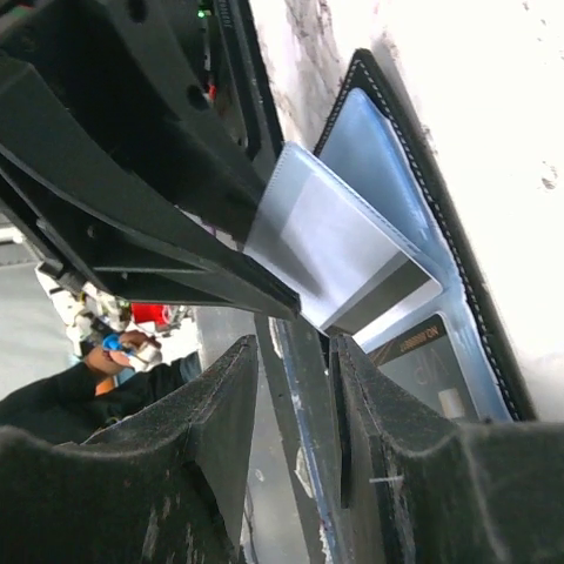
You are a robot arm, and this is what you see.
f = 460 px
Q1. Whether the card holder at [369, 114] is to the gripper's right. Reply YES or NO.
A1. YES

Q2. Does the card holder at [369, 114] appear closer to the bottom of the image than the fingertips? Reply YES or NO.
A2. NO.

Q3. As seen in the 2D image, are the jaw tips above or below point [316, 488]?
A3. The jaw tips appear above point [316, 488] in the 2D image.

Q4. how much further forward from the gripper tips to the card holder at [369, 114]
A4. That'd be 57 mm.

